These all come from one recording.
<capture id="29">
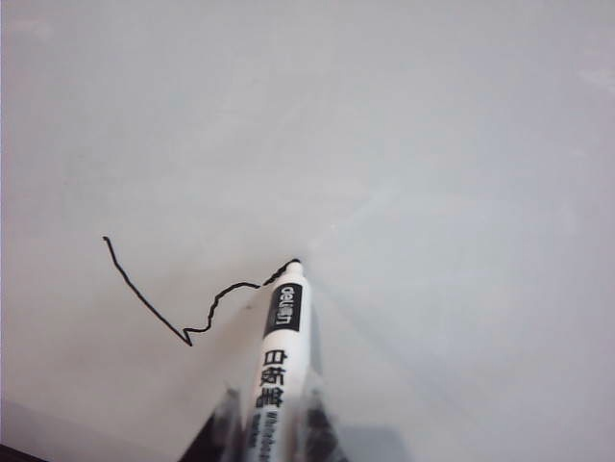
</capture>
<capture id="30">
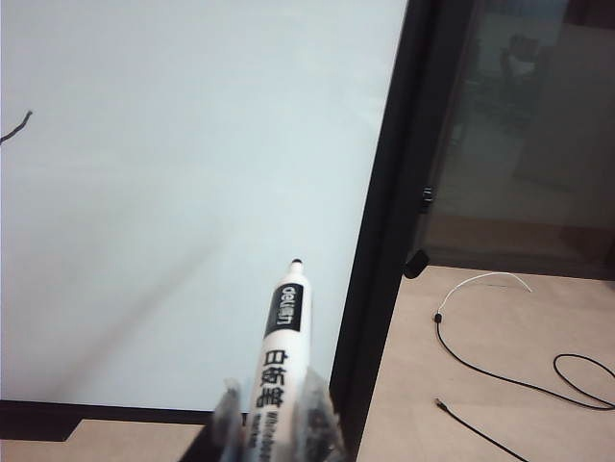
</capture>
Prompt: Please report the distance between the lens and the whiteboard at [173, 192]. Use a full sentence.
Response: The whiteboard at [173, 192] sits 30.4 cm from the camera.

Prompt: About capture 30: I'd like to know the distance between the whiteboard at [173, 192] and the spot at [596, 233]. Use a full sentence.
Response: The direct distance between the whiteboard at [173, 192] and the spot at [596, 233] works out to 239.4 cm.

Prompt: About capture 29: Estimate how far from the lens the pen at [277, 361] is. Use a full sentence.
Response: The pen at [277, 361] lies at roughly 10.3 cm from the camera.

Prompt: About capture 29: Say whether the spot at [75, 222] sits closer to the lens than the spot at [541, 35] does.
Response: nope

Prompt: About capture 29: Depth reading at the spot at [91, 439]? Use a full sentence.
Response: The spot at [91, 439] sits 30.4 cm from the camera.

